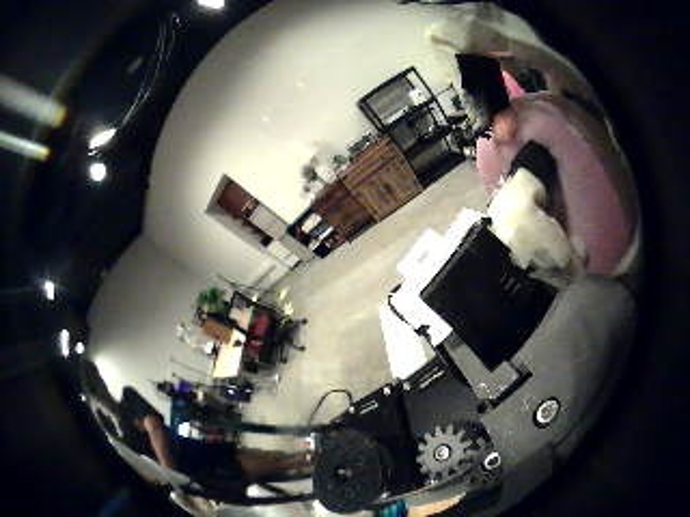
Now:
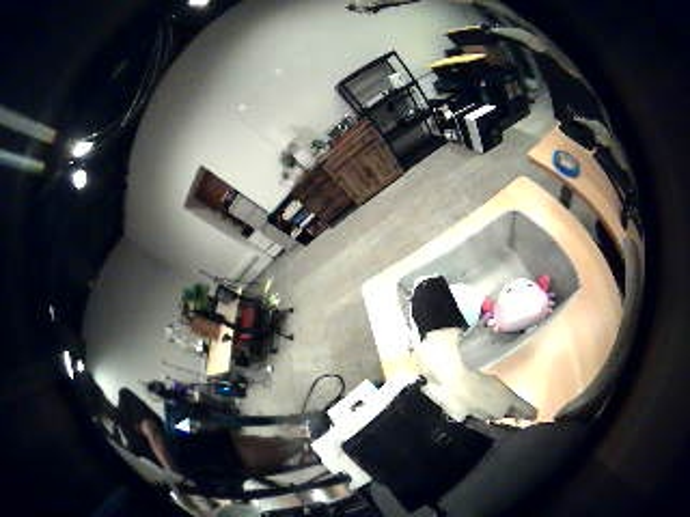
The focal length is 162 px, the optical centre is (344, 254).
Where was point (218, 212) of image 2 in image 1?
[239, 220]
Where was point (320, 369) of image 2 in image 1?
[328, 383]
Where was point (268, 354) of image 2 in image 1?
[277, 363]
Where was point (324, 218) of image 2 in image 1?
[343, 232]
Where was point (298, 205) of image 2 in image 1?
[318, 218]
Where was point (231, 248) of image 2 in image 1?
[249, 256]
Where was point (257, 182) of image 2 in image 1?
[278, 193]
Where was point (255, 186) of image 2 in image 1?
[276, 197]
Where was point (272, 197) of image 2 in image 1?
[292, 209]
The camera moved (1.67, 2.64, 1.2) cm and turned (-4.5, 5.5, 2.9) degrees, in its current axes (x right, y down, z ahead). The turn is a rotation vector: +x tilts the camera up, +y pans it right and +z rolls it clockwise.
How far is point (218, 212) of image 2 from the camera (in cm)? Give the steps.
Match in image 1: (239, 220)
Lens distortion: too large to triangulate
Depth by eye ≈ 250.2 cm
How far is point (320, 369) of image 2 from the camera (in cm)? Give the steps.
Match in image 1: (328, 383)
Lens distortion: too large to triangulate
Depth by eye ≈ 136.9 cm
